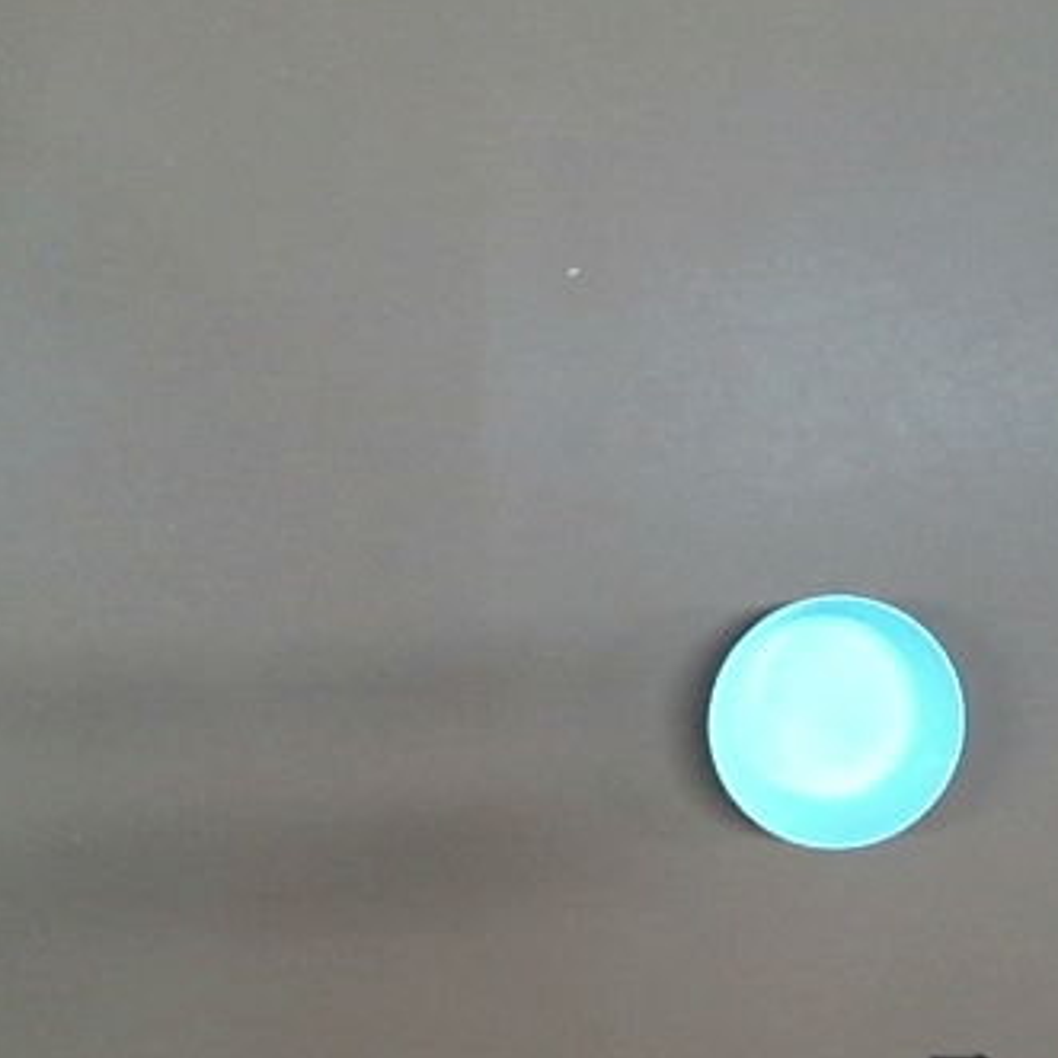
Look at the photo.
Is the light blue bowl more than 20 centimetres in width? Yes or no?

no

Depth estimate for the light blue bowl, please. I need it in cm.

60.9 centimetres

